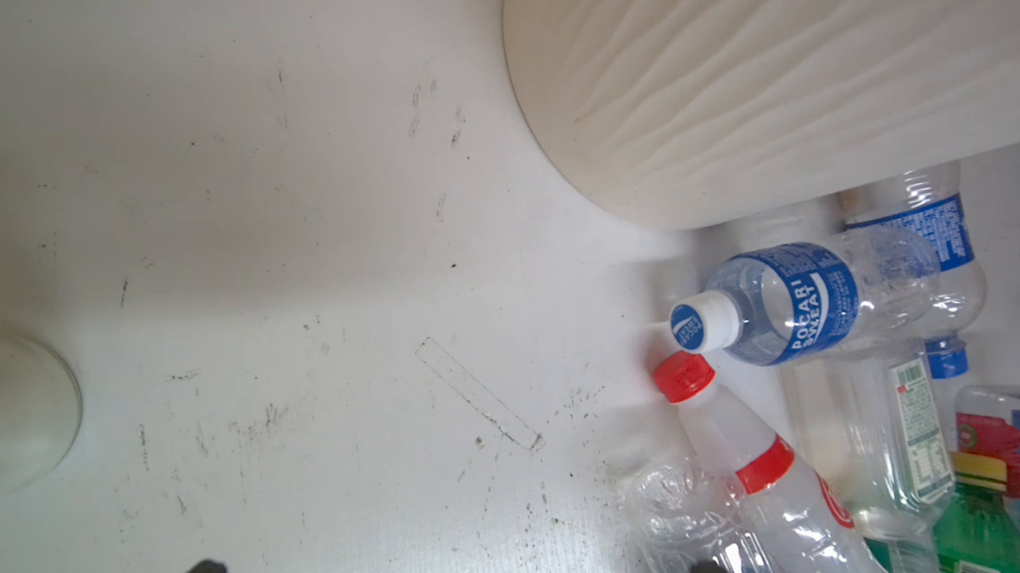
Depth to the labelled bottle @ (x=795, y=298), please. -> Around 24.2 centimeters.
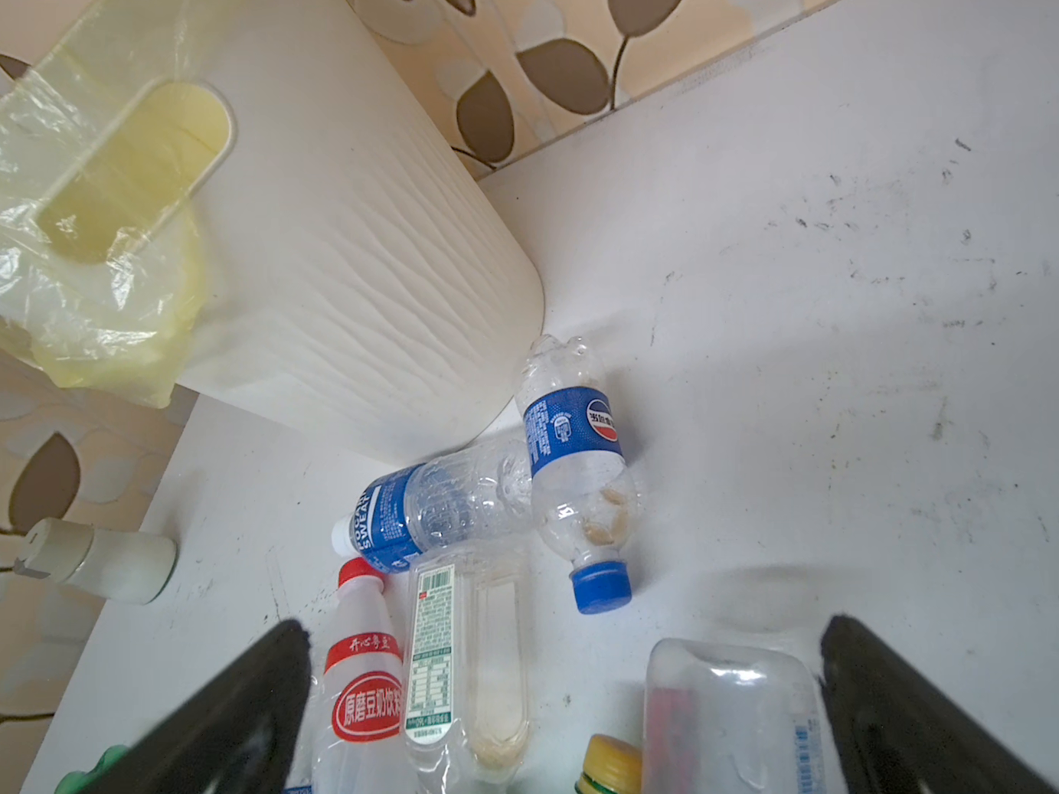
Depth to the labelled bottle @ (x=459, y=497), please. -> Around 31.3 centimeters.
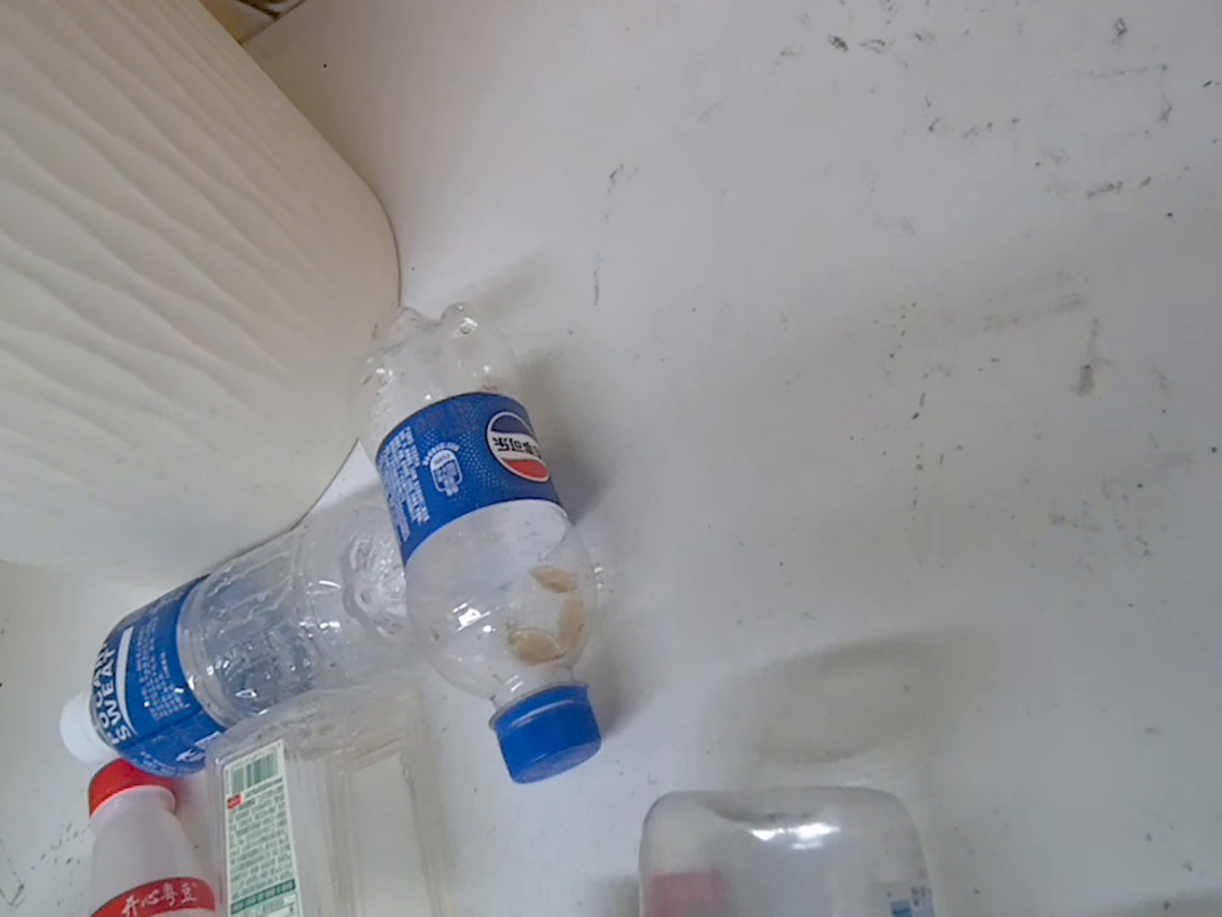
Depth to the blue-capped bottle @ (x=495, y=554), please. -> Around 27.2 centimeters.
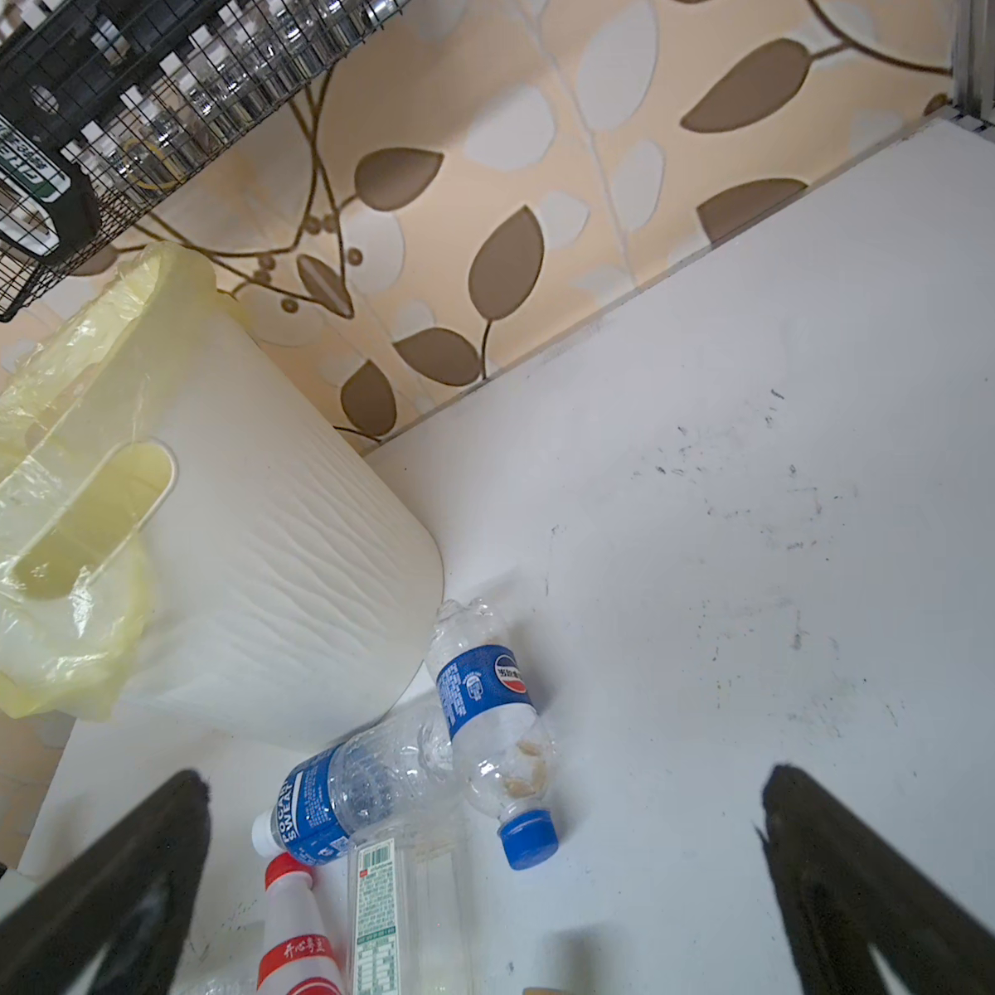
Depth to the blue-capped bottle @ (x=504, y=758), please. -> Around 33.0 centimeters.
